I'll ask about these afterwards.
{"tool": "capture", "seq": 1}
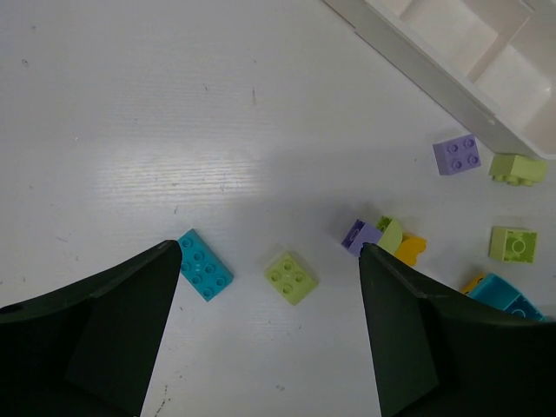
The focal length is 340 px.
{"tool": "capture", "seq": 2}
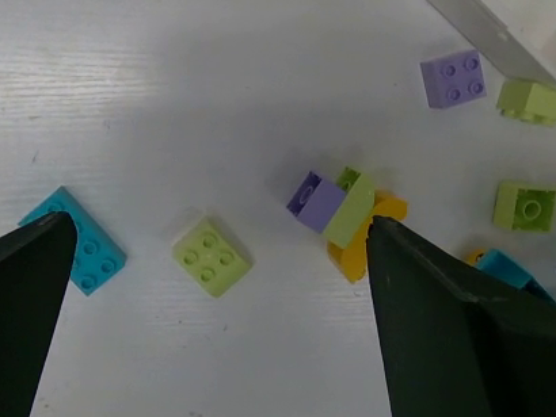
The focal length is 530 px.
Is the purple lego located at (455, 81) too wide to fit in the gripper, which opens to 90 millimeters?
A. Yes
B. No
B.
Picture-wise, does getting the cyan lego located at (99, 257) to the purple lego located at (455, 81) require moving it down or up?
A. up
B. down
A.
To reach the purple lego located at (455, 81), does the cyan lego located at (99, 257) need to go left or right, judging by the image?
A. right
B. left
A.
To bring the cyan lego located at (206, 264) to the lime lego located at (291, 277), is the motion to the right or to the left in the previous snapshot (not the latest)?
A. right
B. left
A.
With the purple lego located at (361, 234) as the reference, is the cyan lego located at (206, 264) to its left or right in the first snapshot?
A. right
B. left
B.
